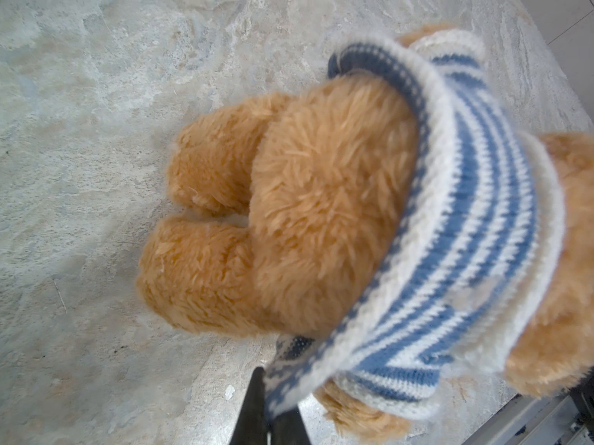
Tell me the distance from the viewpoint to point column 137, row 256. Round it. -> Approximately 0.18 m.
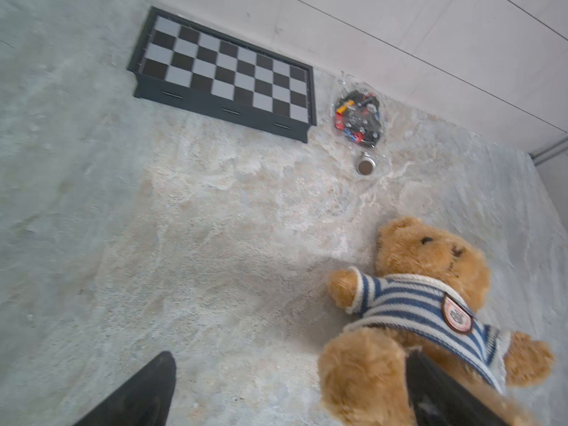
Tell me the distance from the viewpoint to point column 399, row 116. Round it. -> Approximately 0.52 m.
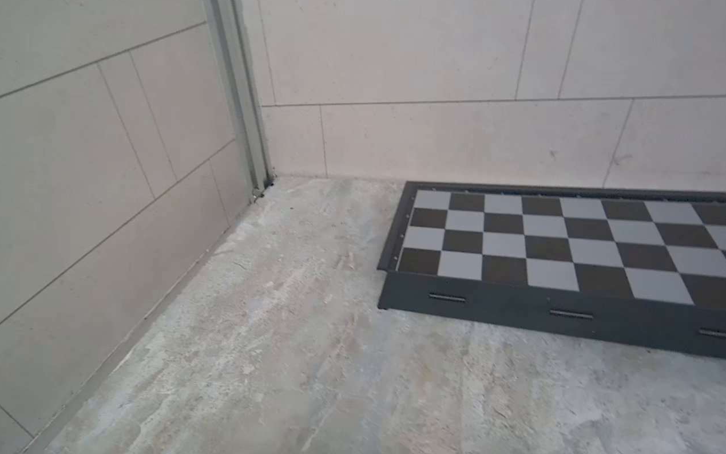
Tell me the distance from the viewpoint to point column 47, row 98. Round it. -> Approximately 0.26 m.
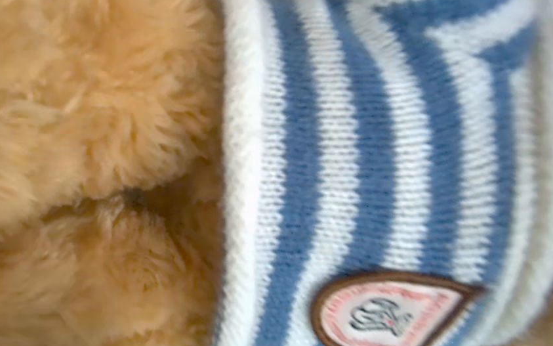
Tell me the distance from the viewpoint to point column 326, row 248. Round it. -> Approximately 0.10 m.
